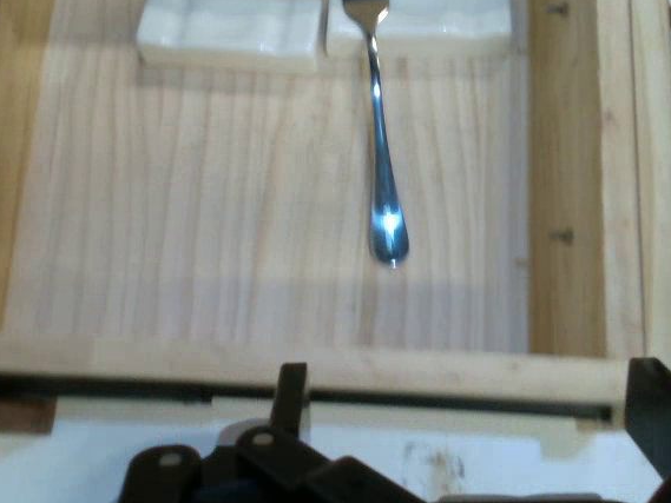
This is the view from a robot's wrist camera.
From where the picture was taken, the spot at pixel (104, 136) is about 43 cm away.
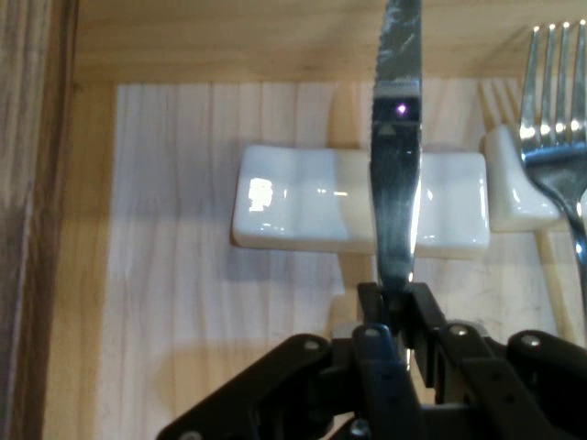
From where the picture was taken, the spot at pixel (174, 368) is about 24 cm away.
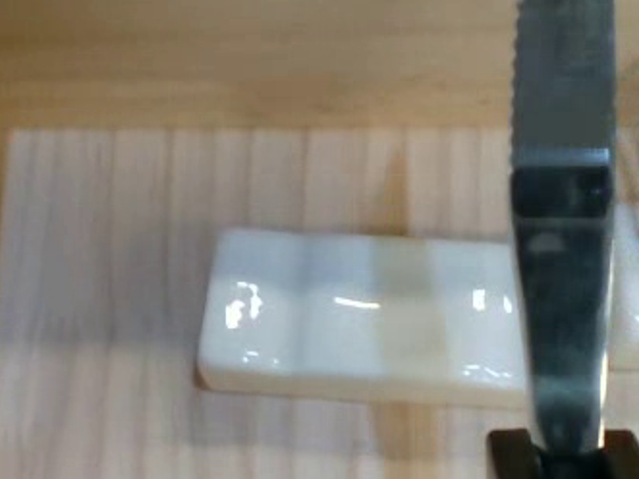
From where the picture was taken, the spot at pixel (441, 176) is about 34 cm away.
